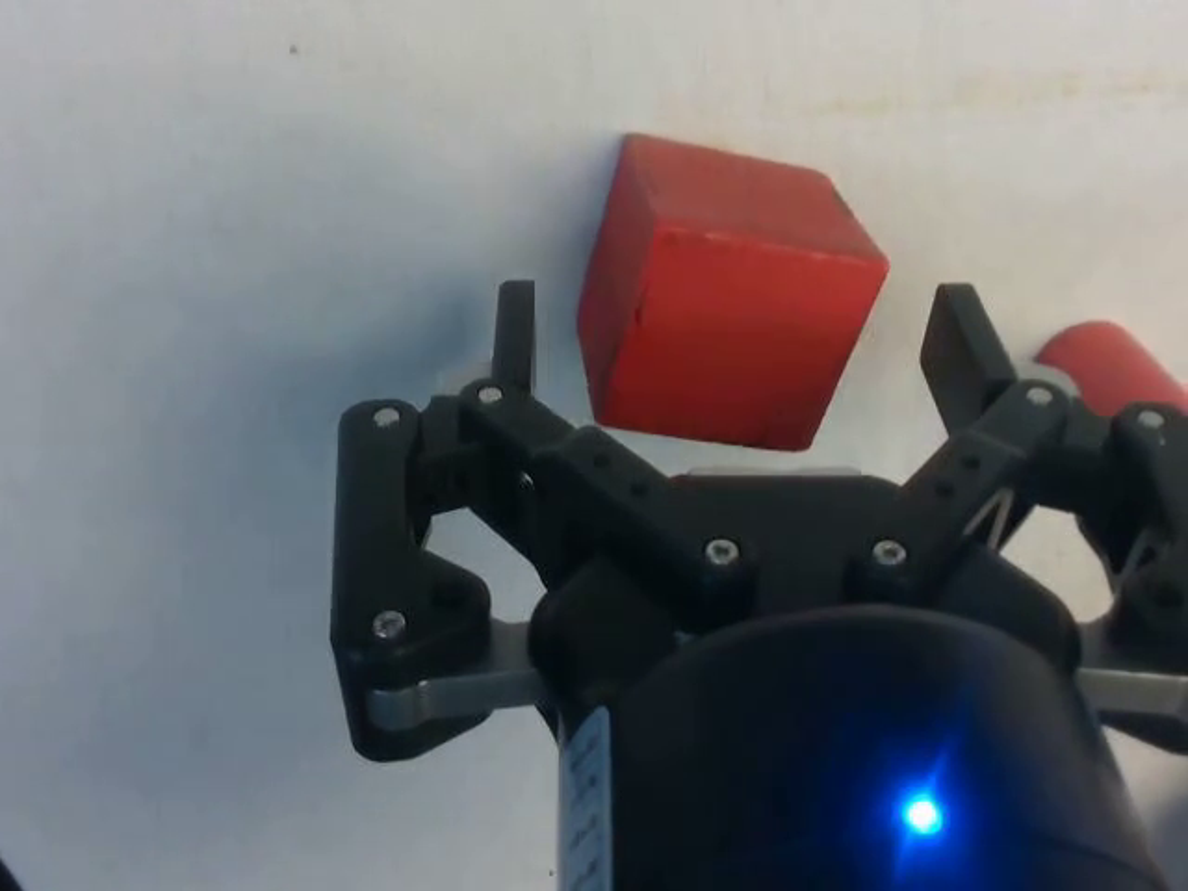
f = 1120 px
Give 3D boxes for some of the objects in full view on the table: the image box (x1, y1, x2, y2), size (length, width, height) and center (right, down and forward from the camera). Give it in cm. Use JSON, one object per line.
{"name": "red cube", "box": [579, 136, 887, 451], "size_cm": [5.0, 4.7, 5.3], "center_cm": [2.6, -3.6, 25.3]}

